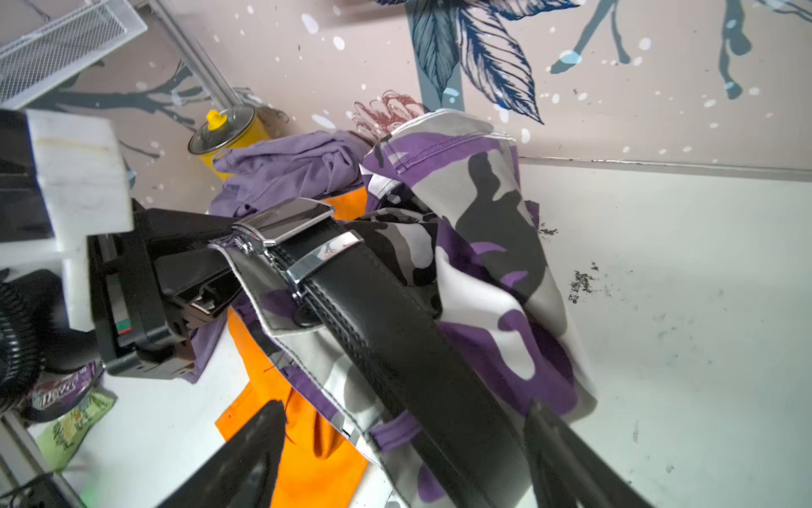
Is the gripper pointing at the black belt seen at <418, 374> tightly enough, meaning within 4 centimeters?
yes
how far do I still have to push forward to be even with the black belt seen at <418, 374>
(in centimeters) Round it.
3 centimeters
